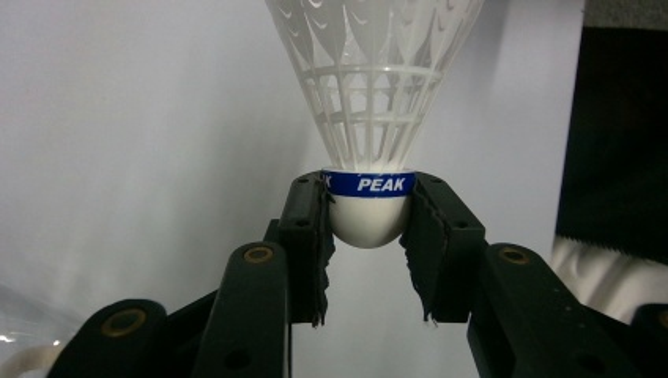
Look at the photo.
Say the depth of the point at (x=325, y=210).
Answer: The depth is 3.4 in.
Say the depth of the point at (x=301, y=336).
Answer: The depth is 8.6 in.
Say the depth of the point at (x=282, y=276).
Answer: The depth is 2.5 in.
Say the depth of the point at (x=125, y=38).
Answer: The depth is 9.5 in.
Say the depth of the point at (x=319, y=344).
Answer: The depth is 8.6 in.
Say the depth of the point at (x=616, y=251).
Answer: The depth is 10.3 in.
